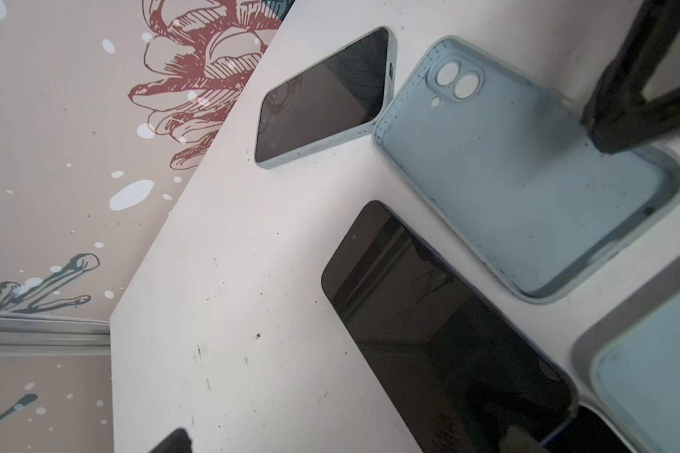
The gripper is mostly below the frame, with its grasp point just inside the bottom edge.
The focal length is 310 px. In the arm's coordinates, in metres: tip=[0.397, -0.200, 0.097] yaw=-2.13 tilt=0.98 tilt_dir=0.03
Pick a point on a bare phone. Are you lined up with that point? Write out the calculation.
Bare phone: pixel (446, 349)
Where the gripper would land if lowered vertically: (445, 413)
Error right in the image ≈ 0.003 m
Error up in the image ≈ 0.029 m
Image right, in the arm's axes = (cos(yaw), sin(yaw)) = (cos(-2.13), sin(-2.13)) = (-0.531, -0.848)
Image up, in the arm's axes = (-sin(yaw), cos(yaw)) = (0.848, -0.531)
Move = error right × image right + error up × image up = 0.003 × (-0.531, -0.848) + 0.029 × (0.848, -0.531) = (0.023, -0.018) m
Target = tip + move = (0.397, -0.200) + (0.023, -0.018) = (0.420, -0.218) m
Length of the move = √(0.023² + (-0.018)²) = 0.029 m
Lined up (within 0.02 m)? 0.029 ≥ 0.02, so no
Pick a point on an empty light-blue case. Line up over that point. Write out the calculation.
Empty light-blue case: pixel (528, 169)
Where the gripper would land if lowered vertically: (445, 413)
Error right in the image ≈ 0.053 m
Error up in the image ≈ 0.108 m
Image right, in the arm's axes = (cos(yaw), sin(yaw)) = (cos(-2.13), sin(-2.13)) = (-0.531, -0.848)
Image up, in the arm's axes = (-sin(yaw), cos(yaw)) = (0.848, -0.531)
Move = error right × image right + error up × image up = 0.053 × (-0.531, -0.848) + 0.108 × (0.848, -0.531) = (0.063, -0.102) m
Target = tip + move = (0.397, -0.200) + (0.063, -0.102) = (0.460, -0.302) m
Length of the move = √(0.063² + (-0.102)²) = 0.120 m
Lined up already (within 0.02 m)? 0.120 ≥ 0.02, so no
